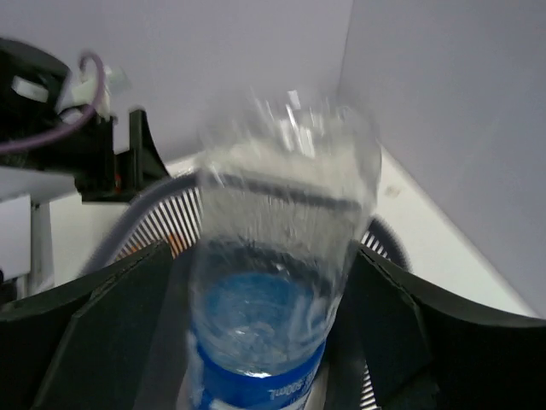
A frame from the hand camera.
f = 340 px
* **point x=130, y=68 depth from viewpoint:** 0.593 meters
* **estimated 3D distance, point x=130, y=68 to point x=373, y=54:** 0.473 meters
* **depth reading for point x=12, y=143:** 0.309 meters
